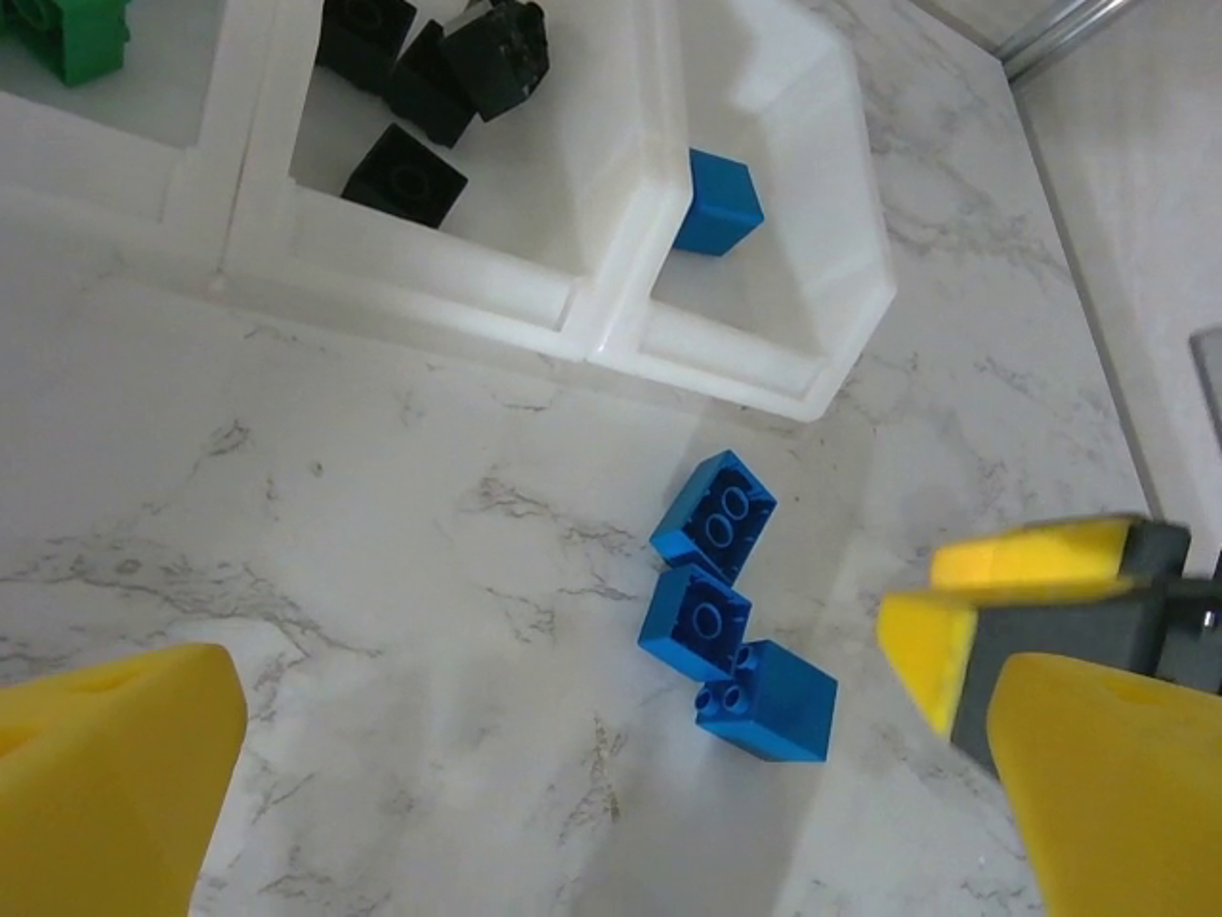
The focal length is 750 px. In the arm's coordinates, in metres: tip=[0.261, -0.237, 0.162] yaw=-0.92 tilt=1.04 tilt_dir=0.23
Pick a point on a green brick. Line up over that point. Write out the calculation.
Green brick: pixel (79, 37)
Spot straight below the gripper: (313, 725)
Gap right in the image ~ -0.099 m
Gap up in the image ~ 0.181 m
Image right, in the arm's axes = (cos(yaw), sin(yaw)) = (cos(-0.92), sin(-0.92)) = (0.606, -0.796)
Image up, in the arm's axes = (-sin(yaw), cos(yaw)) = (0.796, 0.606)
Move = gap right * image right + gap up * image up = -0.099 * (0.606, -0.796) + 0.181 * (0.796, 0.606) = (0.084, 0.188) m
New position = tip + move = (0.261, -0.237) + (0.084, 0.188) = (0.345, -0.049) m
Distance to move = sqrt(0.084**2 + 0.188**2) = 0.206 m
Lined up before the move (within 0.02 m)? 0.206 >= 0.02, so no
